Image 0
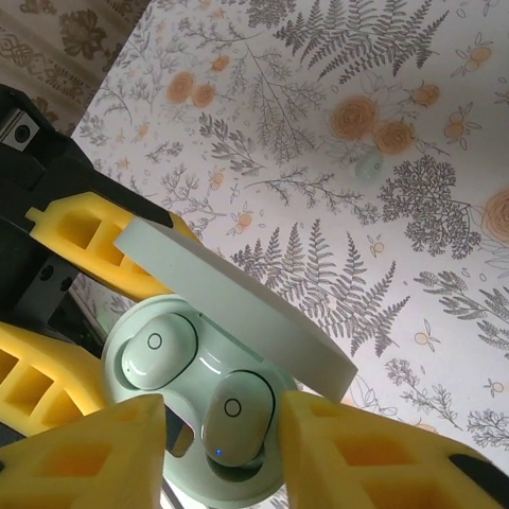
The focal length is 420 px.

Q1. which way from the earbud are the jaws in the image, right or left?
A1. right

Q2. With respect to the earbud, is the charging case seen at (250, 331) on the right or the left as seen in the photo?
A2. right

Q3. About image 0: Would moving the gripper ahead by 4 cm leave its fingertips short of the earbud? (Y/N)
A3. N

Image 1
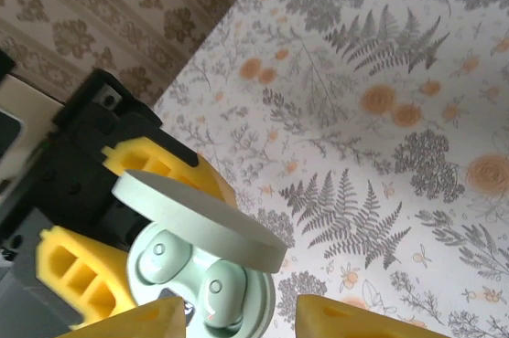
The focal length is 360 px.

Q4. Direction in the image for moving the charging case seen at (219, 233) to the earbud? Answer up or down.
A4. down

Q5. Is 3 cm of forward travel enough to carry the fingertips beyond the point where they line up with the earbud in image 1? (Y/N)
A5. Y

